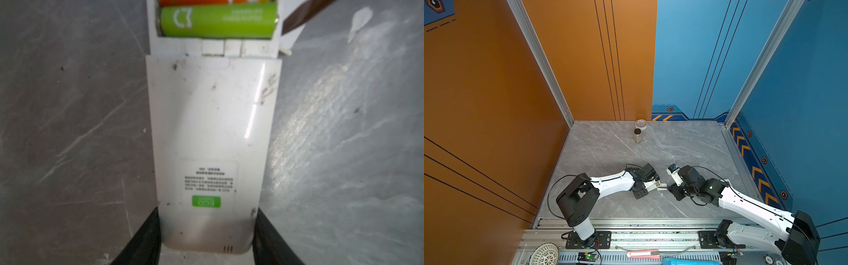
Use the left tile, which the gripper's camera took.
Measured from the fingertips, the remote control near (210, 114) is 6 centimeters away.
